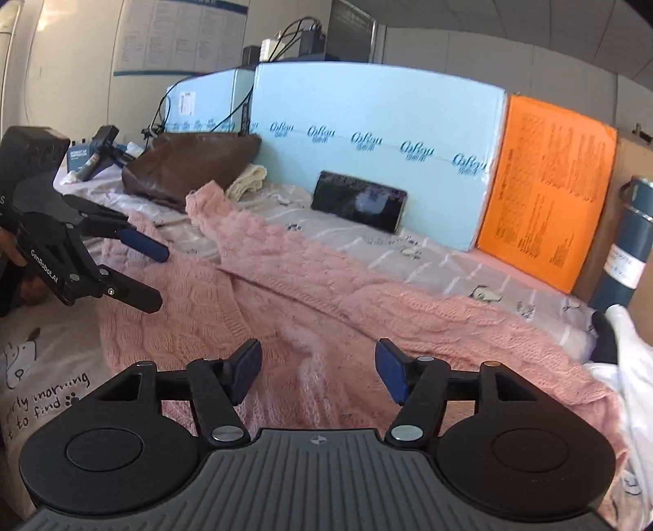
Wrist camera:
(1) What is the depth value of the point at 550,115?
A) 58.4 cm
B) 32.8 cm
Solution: B
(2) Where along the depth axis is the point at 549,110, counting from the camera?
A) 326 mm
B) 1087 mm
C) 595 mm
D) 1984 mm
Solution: A
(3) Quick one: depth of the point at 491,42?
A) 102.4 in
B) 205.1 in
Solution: A
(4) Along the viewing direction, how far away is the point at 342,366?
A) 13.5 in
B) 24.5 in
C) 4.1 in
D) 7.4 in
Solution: D
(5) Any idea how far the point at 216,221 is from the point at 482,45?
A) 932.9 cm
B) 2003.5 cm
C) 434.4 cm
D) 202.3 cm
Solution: C
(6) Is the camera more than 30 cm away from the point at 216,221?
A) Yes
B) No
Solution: A
